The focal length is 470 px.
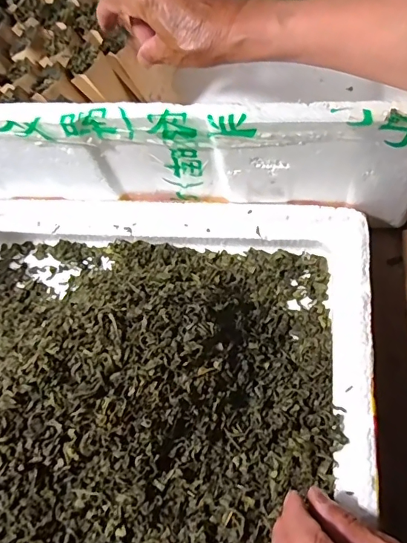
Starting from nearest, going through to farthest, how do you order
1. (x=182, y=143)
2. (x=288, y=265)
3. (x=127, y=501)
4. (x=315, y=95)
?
1. (x=127, y=501)
2. (x=182, y=143)
3. (x=288, y=265)
4. (x=315, y=95)

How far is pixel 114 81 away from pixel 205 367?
29.6 cm

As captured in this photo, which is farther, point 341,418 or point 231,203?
point 231,203

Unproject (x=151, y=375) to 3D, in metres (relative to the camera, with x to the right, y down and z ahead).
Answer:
(-0.037, 0.079, 0.364)

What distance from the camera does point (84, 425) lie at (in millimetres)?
365

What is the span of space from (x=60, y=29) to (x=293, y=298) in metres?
0.35

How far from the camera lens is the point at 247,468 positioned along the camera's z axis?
0.36 meters

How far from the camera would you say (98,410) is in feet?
1.20

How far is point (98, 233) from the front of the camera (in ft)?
1.56

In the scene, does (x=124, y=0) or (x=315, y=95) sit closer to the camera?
(x=124, y=0)

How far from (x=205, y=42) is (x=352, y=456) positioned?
344mm

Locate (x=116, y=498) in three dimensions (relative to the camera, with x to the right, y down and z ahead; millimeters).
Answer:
(-59, 161, 347)

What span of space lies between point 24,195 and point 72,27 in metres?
0.17

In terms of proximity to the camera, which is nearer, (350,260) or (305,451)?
(305,451)

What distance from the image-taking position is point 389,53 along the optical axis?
299mm

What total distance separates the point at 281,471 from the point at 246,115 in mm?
273

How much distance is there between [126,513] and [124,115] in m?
0.29

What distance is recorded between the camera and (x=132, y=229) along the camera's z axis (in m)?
0.47

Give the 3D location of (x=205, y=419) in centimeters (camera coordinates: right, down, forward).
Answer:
(0.4, 11.5, 37.0)

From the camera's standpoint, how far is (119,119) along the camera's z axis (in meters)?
0.37

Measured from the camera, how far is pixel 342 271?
416mm

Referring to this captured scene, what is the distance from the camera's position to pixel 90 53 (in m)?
0.46

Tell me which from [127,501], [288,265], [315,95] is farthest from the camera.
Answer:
[315,95]
